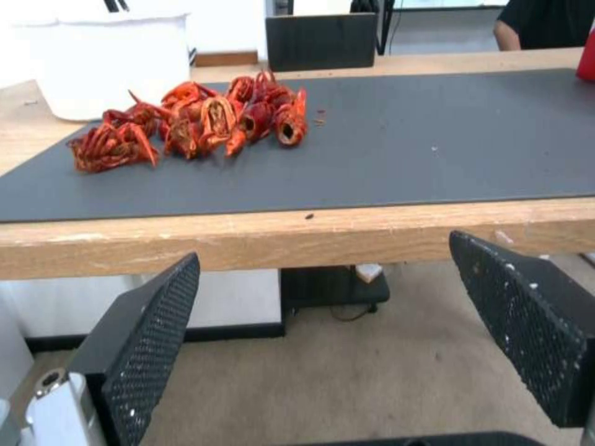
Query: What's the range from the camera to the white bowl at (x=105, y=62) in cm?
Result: about 35.0 cm
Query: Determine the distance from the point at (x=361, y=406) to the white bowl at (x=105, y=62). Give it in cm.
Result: about 94.7 cm
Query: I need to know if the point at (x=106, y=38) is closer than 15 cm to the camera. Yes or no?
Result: no
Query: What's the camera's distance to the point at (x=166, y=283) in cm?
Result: about 9.7 cm
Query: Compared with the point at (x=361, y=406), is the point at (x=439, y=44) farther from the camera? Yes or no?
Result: yes
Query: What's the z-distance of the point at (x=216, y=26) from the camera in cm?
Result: about 71.5 cm
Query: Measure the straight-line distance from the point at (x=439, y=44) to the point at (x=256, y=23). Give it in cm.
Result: about 291.9 cm
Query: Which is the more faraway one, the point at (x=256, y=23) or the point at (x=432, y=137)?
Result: the point at (x=256, y=23)
